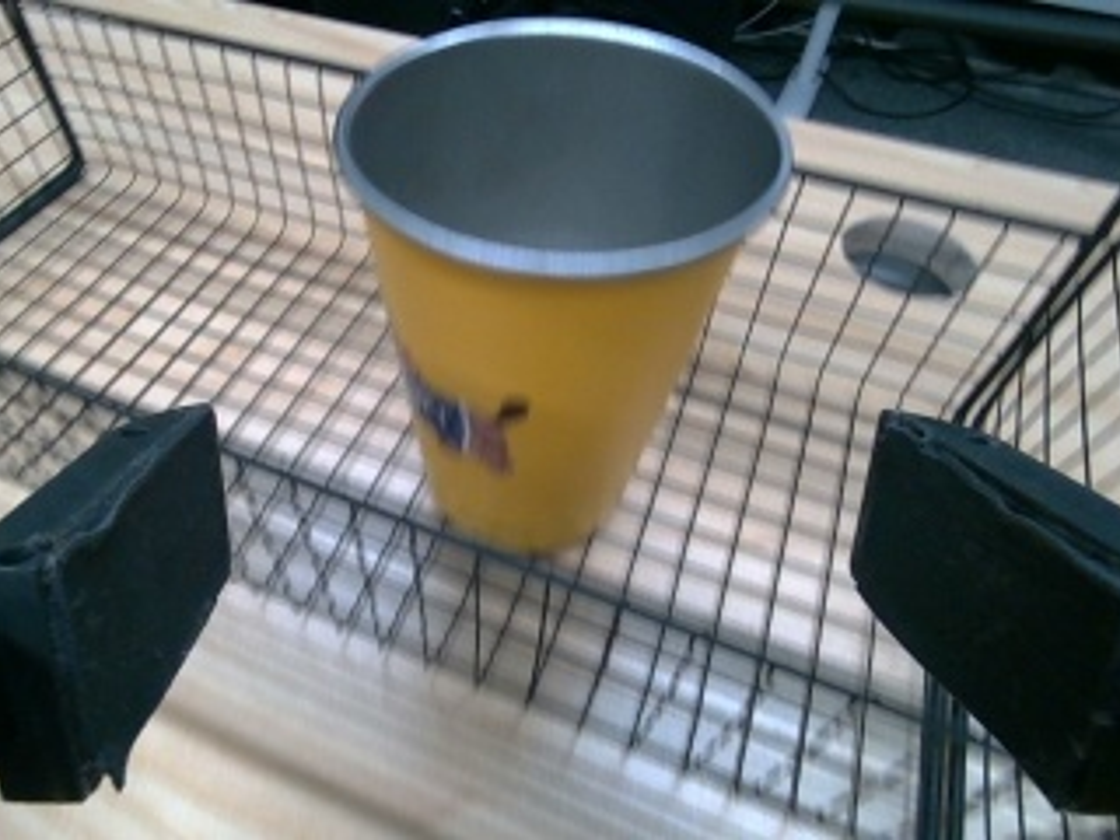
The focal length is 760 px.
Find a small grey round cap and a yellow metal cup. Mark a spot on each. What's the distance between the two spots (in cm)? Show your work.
Small grey round cap: at (908, 253), depth: about 29.6 cm
Yellow metal cup: at (558, 299), depth: about 12.7 cm
Gap in the image plane: about 16.2 cm
Depth gap = 29.6 - 12.7 = 16.9 cm
Total distance = sqrt(gap in the image plane^2 + depth gap^2) = sqrt(16.2^2 + 16.9^2) = 23.4 cm
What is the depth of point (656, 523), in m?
0.221
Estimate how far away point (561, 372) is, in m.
0.143
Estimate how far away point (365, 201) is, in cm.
13.2
